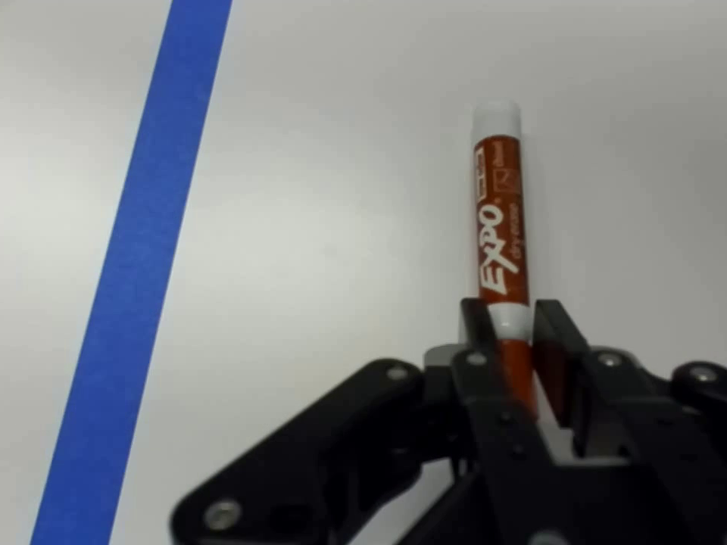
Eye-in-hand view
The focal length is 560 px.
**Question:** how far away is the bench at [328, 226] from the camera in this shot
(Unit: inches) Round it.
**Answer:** 8 inches.

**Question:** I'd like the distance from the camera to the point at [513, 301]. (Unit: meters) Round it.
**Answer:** 0.17 meters.

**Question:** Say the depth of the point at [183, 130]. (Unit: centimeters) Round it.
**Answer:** 22 centimeters.

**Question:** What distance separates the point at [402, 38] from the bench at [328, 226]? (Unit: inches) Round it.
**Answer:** 3 inches.

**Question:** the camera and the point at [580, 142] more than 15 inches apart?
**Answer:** No.

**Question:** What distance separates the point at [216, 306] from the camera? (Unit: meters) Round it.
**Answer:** 0.20 meters.

